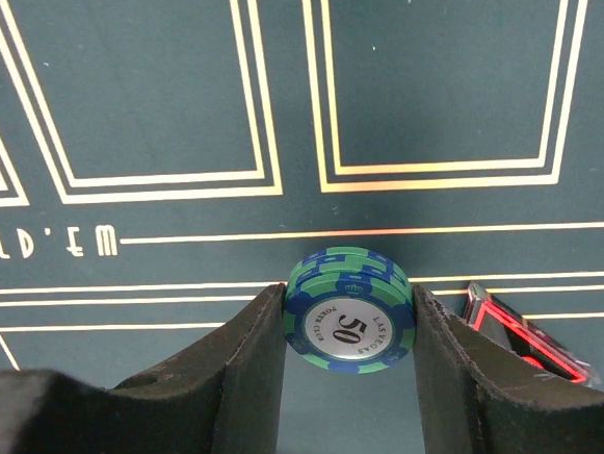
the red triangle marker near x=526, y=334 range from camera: 16 cm
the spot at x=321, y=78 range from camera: 14 cm
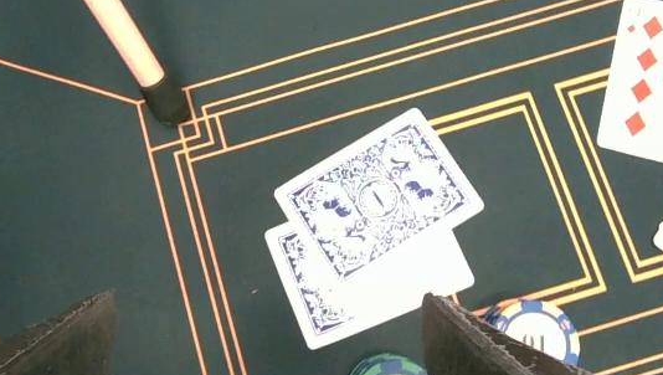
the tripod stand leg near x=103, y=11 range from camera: 23 cm
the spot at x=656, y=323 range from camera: 26 cm
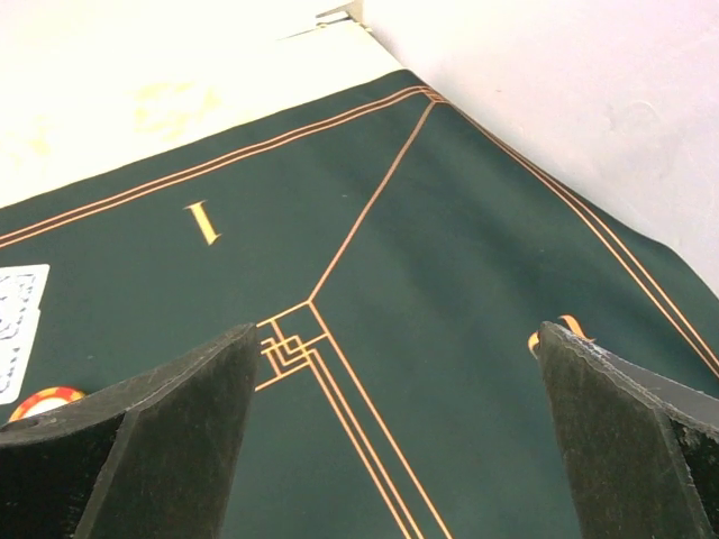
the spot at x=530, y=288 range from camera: 33 cm
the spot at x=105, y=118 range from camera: 44 cm
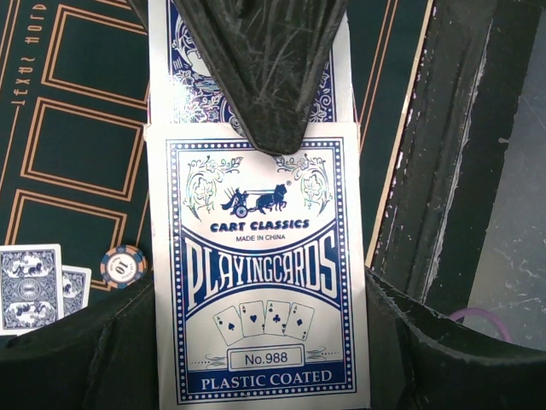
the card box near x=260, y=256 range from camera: 11 cm
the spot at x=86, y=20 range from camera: 36 cm
